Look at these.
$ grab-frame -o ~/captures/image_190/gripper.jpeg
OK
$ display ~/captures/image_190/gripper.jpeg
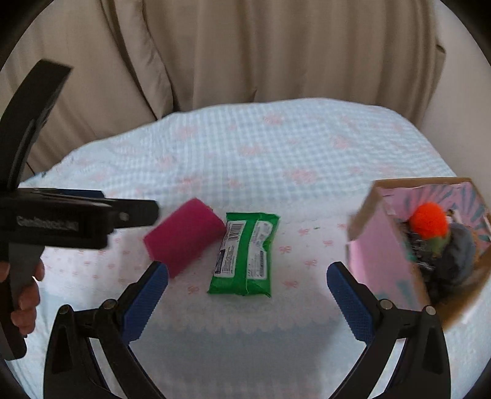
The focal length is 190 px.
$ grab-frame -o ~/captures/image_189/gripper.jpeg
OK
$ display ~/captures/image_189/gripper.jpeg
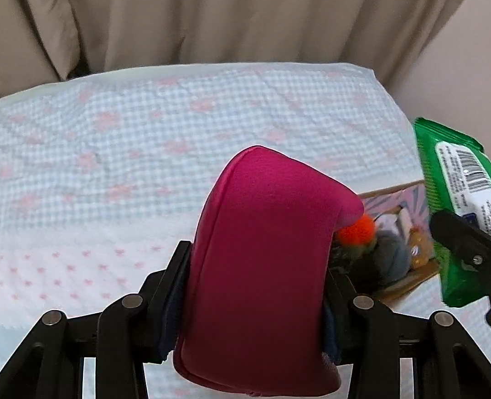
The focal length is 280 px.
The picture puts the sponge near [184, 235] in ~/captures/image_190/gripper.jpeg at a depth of 21.5 cm.
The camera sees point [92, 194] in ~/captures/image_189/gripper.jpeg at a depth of 45.9 cm.
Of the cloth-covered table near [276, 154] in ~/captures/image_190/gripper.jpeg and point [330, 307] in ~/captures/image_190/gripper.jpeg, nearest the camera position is point [330, 307] in ~/captures/image_190/gripper.jpeg.
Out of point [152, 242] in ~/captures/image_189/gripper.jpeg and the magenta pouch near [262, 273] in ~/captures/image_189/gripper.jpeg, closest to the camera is the magenta pouch near [262, 273] in ~/captures/image_189/gripper.jpeg.
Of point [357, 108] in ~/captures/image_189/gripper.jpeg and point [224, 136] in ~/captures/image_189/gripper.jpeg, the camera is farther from point [357, 108] in ~/captures/image_189/gripper.jpeg.
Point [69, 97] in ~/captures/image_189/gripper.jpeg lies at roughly 53.5 cm from the camera.
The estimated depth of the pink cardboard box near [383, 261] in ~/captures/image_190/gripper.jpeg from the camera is 13.9 cm.
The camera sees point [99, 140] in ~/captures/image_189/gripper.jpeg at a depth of 50.2 cm.
